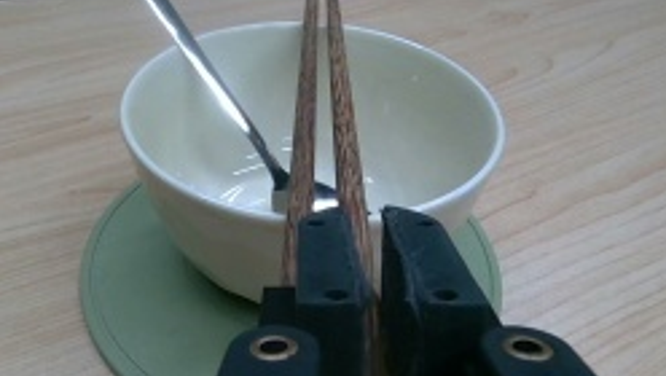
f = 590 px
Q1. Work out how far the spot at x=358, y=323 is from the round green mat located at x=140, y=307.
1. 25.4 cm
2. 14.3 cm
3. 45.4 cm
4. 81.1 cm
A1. 2.

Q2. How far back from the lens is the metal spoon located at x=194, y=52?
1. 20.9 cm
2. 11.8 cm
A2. 1.

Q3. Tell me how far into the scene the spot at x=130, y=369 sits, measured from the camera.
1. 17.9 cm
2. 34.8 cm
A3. 1.

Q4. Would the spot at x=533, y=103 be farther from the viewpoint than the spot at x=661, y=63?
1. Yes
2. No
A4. 2.

